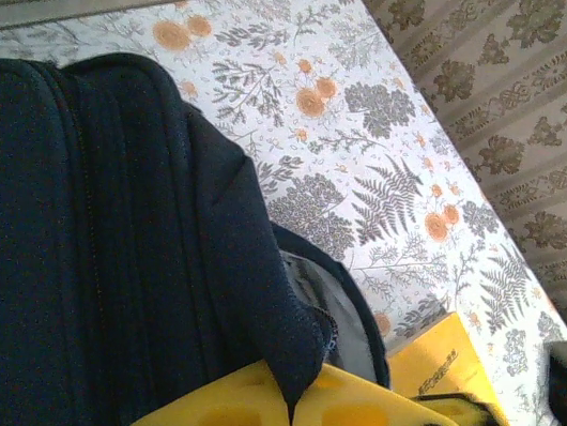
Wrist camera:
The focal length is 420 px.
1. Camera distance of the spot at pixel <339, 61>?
59.0 cm.
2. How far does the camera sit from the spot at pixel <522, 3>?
56.2 cm.
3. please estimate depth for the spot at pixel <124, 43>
44.0 cm.
